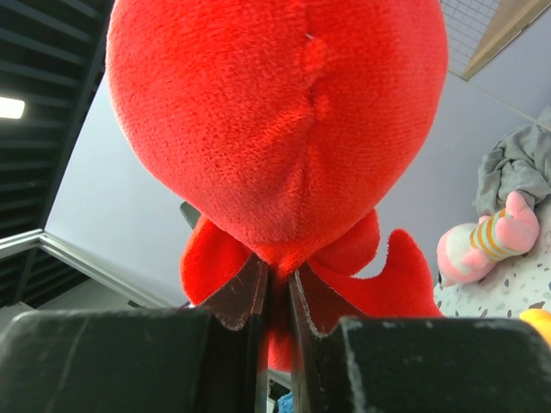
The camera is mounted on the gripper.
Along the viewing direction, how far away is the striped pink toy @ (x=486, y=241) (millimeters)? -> About 529 millimeters.
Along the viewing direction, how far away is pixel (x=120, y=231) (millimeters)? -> About 857 millimeters.
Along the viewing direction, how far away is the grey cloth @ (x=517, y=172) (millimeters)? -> About 545 millimeters.
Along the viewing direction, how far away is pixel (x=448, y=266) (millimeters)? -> About 584 millimeters.
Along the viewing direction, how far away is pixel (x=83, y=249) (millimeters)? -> About 884 millimeters.
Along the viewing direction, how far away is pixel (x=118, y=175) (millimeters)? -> About 828 millimeters.
